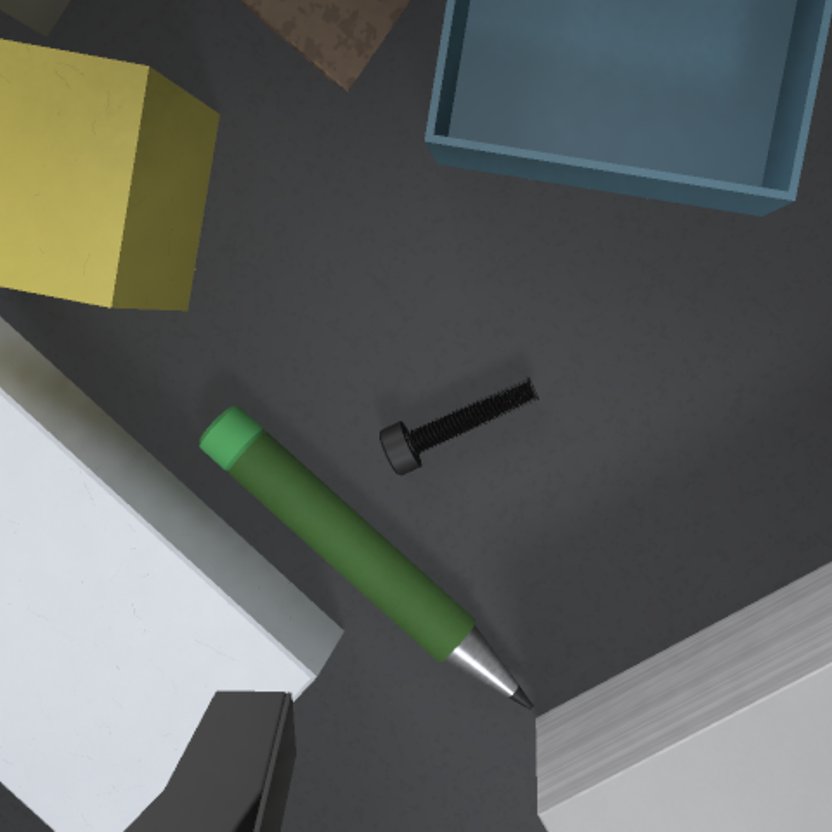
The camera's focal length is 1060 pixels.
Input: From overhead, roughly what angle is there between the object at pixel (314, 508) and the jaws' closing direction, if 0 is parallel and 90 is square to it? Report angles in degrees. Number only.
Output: 41
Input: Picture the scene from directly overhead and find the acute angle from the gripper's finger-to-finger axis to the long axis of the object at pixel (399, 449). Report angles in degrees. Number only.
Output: 25
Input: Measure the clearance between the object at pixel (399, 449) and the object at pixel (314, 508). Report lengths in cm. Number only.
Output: 1.3
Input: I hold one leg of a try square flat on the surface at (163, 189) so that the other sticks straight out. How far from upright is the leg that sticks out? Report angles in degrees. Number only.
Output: 90
